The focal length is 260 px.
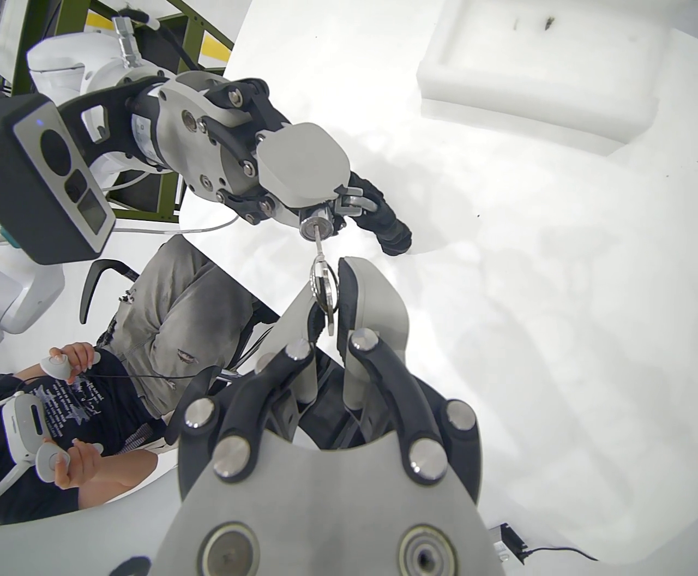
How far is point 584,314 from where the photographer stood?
0.967 feet

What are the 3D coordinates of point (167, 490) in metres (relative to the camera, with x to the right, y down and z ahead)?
(-0.212, 0.254, 0.298)

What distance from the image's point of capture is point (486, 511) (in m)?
0.953

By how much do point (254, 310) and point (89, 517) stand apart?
1.815ft

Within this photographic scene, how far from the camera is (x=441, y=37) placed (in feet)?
0.994

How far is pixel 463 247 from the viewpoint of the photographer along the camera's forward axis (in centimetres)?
34.9

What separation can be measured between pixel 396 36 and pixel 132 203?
42.75 inches

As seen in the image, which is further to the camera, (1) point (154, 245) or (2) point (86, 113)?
(1) point (154, 245)

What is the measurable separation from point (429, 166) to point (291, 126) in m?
0.274

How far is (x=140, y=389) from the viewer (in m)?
0.718

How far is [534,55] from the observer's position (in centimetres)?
27.6

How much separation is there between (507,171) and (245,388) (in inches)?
15.09

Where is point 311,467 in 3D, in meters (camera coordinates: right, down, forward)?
(-0.006, 0.041, 0.056)

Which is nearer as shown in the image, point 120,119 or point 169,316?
point 120,119

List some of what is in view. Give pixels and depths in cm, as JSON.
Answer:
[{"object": "keyhole", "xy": [316, 227], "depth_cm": 14.4}]

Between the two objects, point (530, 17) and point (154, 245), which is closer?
point (530, 17)

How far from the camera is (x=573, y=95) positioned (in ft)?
0.852

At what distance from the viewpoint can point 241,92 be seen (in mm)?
126
